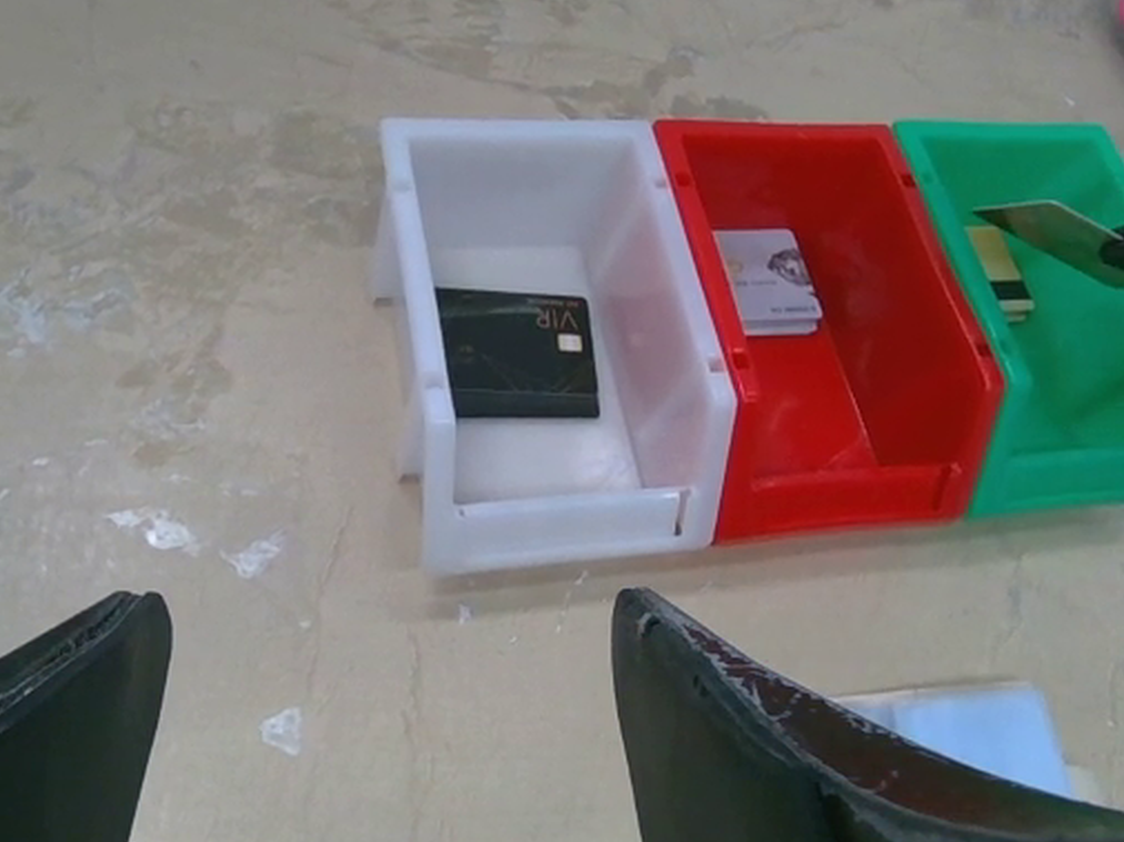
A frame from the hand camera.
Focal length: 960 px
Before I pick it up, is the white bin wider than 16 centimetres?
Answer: No.
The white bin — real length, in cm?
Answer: 18.3 centimetres.
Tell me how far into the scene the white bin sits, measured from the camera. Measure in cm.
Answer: 43.9 centimetres.
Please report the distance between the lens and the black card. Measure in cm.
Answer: 44.2 centimetres.
